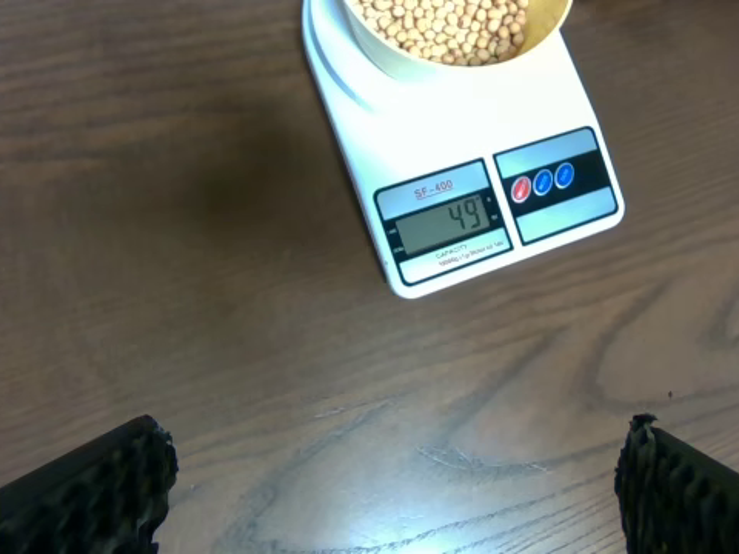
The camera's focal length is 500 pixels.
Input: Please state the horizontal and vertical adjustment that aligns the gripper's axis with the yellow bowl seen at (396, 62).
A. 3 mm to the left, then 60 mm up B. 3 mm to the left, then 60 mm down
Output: A
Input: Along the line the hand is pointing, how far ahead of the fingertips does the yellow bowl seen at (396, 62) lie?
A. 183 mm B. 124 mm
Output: A
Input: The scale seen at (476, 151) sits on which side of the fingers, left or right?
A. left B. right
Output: B
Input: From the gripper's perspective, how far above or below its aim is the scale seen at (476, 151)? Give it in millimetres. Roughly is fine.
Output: 12 mm up
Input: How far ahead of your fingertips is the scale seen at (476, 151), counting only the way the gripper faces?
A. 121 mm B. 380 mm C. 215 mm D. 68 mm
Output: C
